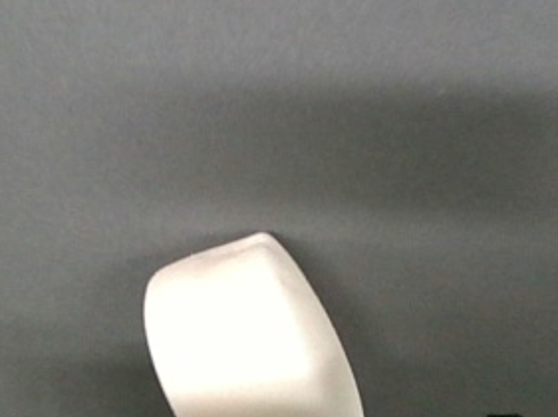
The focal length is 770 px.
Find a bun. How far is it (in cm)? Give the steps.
Pixel: (251, 366)
Opposite edges: (167, 399), (335, 332)
Span in pixels = sqrt((335 - 167)^2 + (399 - 332)^2) = 181 px
Real span ≈ 4.1 cm
Distance = focal length * real span / span in pixels = 770 * 4.1 / 181 = 17.4 cm
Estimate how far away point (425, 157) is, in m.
0.190
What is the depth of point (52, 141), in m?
0.189
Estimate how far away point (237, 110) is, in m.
0.187
